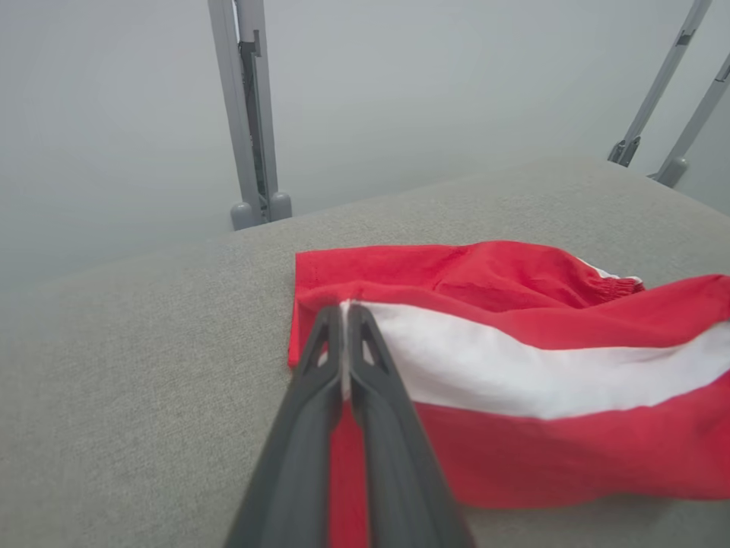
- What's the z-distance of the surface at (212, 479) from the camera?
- Around 204 millimetres.
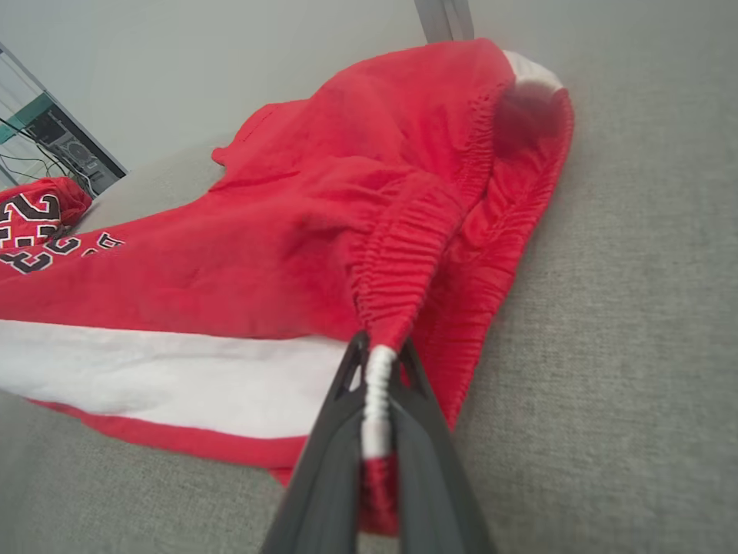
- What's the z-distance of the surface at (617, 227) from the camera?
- Around 135 millimetres.
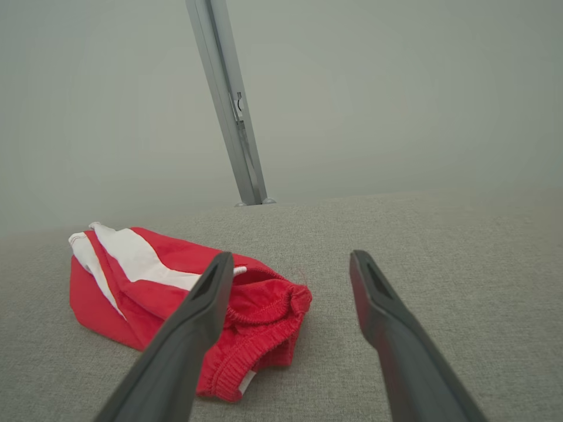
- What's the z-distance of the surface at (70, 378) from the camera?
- Around 216 millimetres.
